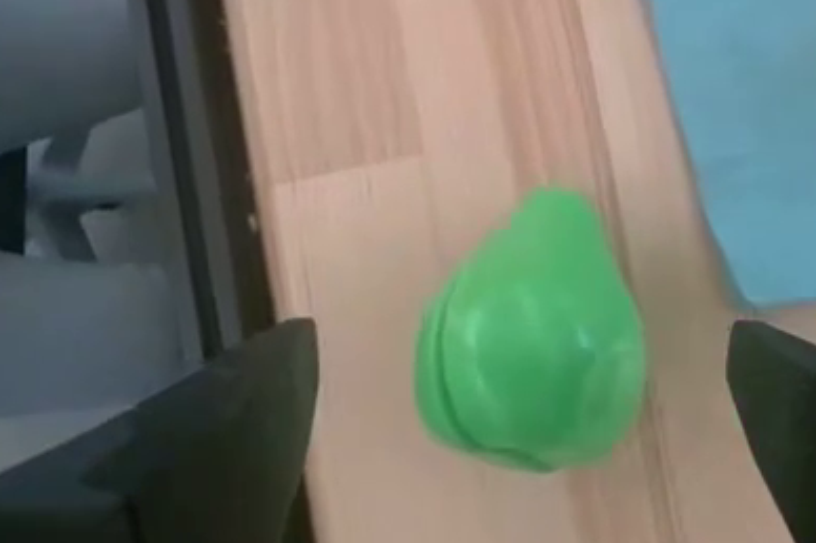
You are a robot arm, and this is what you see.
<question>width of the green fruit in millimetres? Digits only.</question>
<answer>45</answer>
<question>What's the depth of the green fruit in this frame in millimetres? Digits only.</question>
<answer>129</answer>
